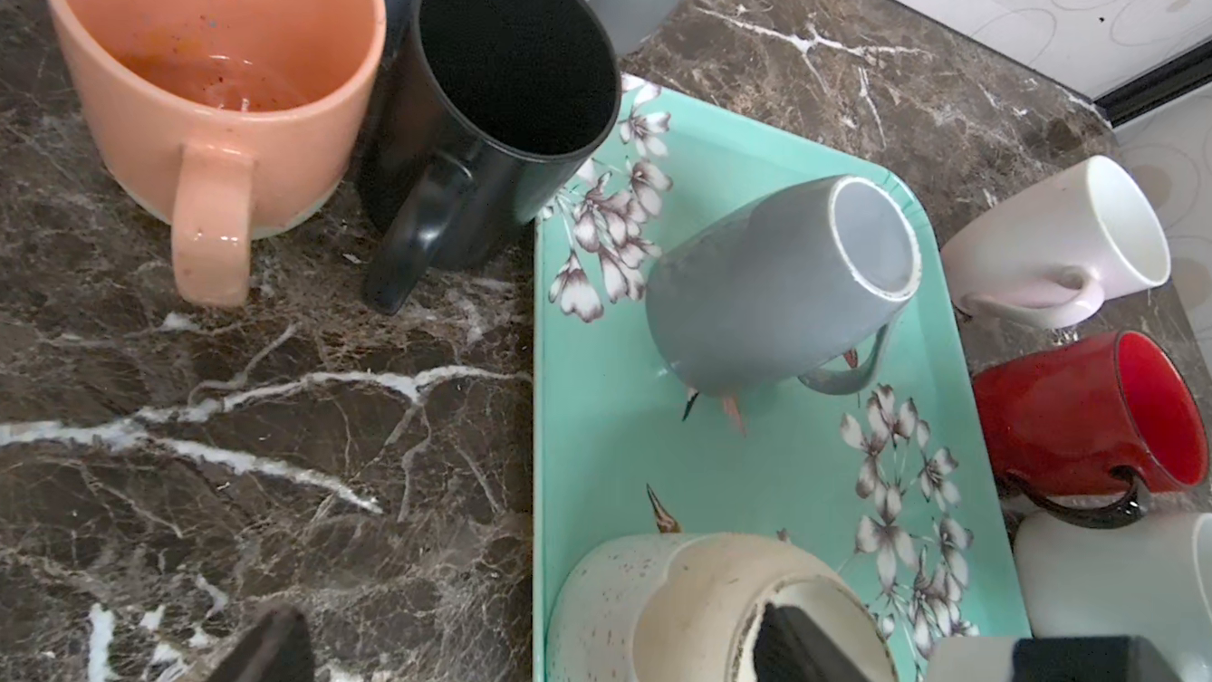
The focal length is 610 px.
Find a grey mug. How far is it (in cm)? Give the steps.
Pixel: (799, 275)
Opposite edges: (647, 289), (919, 283)
Size in pixels = √((919 − 647)² + (289 − 283)²) = 272 px
Real size ≈ 11.7 cm
Distance from the camera = focal length × real size ÷ size in pixels = 610 × 11.7 ÷ 272 = 26.2 cm
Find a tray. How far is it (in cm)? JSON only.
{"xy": [684, 162], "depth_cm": 36.2}
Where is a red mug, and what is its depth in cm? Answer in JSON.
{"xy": [1089, 415], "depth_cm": 34.6}
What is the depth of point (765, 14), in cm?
45.8
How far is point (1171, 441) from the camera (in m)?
0.370
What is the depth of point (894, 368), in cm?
38.6
